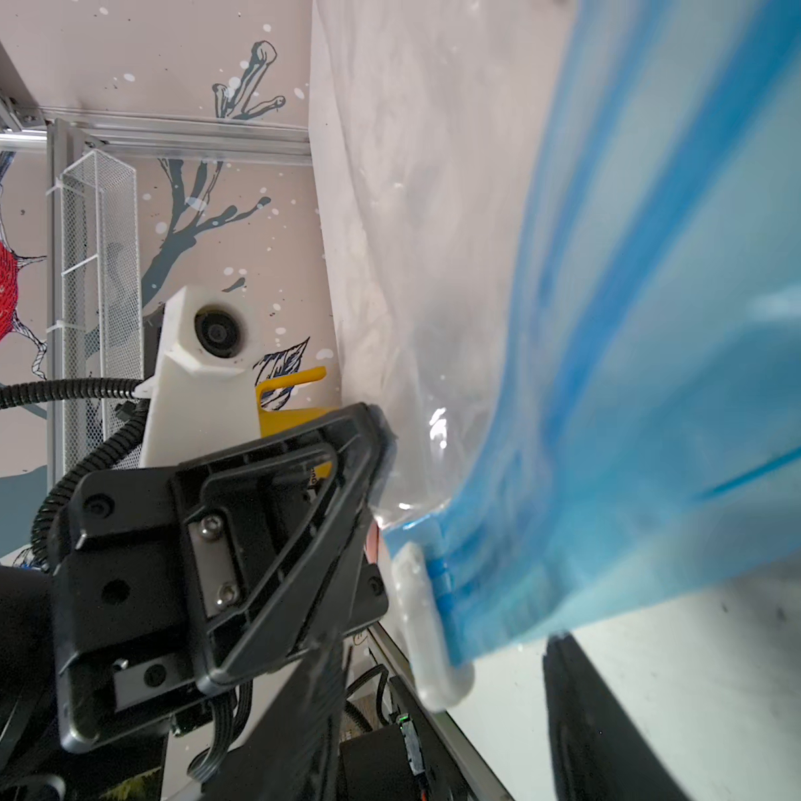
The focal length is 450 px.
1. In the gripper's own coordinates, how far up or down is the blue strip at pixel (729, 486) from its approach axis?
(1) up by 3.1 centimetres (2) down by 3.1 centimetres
1
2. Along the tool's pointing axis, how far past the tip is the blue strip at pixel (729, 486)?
1.3 centimetres.
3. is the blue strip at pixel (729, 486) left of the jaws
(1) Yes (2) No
2
